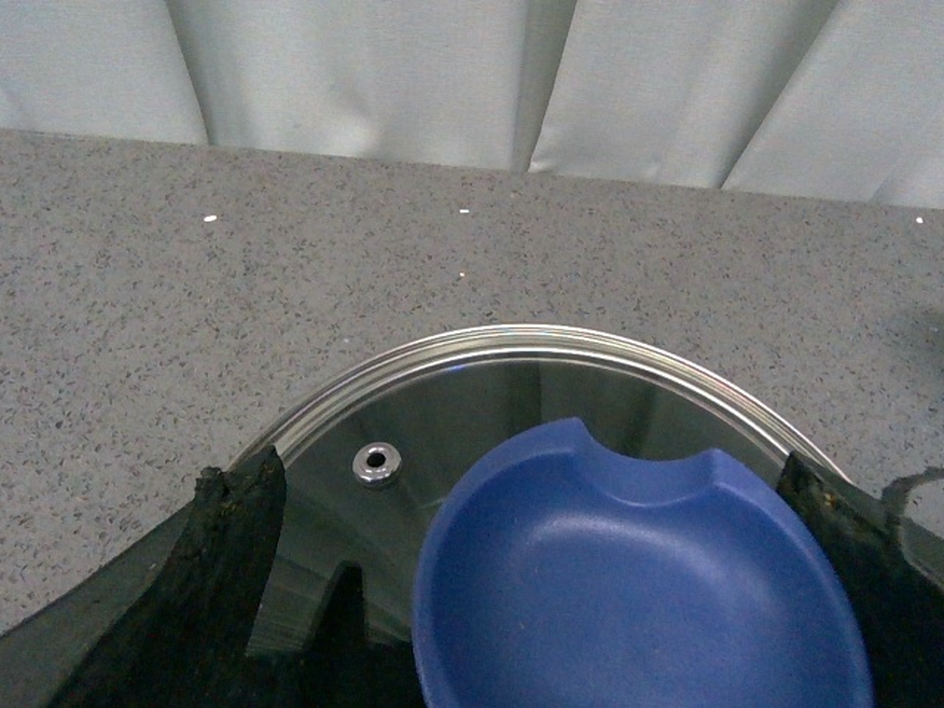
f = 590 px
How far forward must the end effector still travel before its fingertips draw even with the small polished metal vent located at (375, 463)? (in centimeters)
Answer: about 5.0 cm
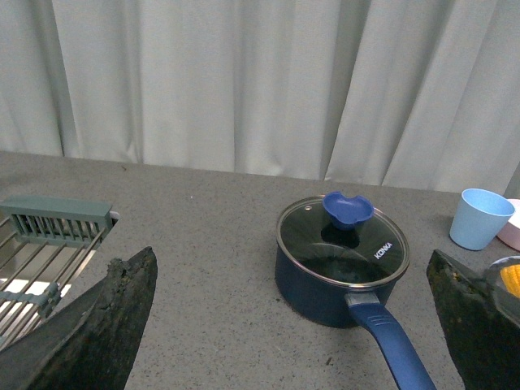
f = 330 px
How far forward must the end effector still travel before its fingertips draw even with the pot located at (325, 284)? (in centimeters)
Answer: about 18.2 cm
